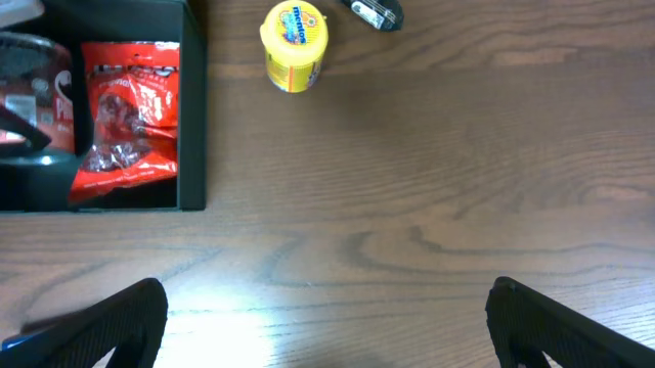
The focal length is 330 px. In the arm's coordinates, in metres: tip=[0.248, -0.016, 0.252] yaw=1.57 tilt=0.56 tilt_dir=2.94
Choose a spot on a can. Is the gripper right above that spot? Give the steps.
Can: pixel (294, 27)
Where the gripper would land: (294, 244)
Error right in the picture ≈ -0.007 m
Error up in the picture ≈ 0.187 m
Picture right, in the arm's axes = (cos(yaw), sin(yaw)) = (cos(1.57), sin(1.57)) = (0.001, 1.000)
Picture up, in the arm's axes = (-sin(yaw), cos(yaw)) = (-1.000, 0.001)
Move = error right × picture right + error up × picture up = -0.007 × (0.001, 1.000) + 0.187 × (-1.000, 0.001) = (-0.187, -0.007) m
Goal = tip + move = (0.248, -0.016) + (-0.187, -0.007) = (0.061, -0.023) m
Length of the move = √((-0.187)² + (-0.007)²) = 0.187 m
Lined up (within 0.02 m)? 0.187 ≥ 0.02, so no
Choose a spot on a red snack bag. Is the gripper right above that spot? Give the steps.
Red snack bag: pixel (133, 76)
Where the gripper would land: (294, 244)
Error right in the picture ≈ -0.154 m
Error up in the picture ≈ 0.158 m
Picture right, in the arm's axes = (cos(yaw), sin(yaw)) = (cos(1.57), sin(1.57)) = (0.001, 1.000)
Picture up, in the arm's axes = (-sin(yaw), cos(yaw)) = (-1.000, 0.001)
Move = error right × picture right + error up × picture up = -0.154 × (0.001, 1.000) + 0.158 × (-1.000, 0.001) = (-0.158, -0.154) m
Goal = tip + move = (0.248, -0.016) + (-0.158, -0.154) = (0.090, -0.170) m
Length of the move = √((-0.158)² + (-0.154)²) = 0.221 m
Lined up (within 0.02 m)? 0.221 ≥ 0.02, so no
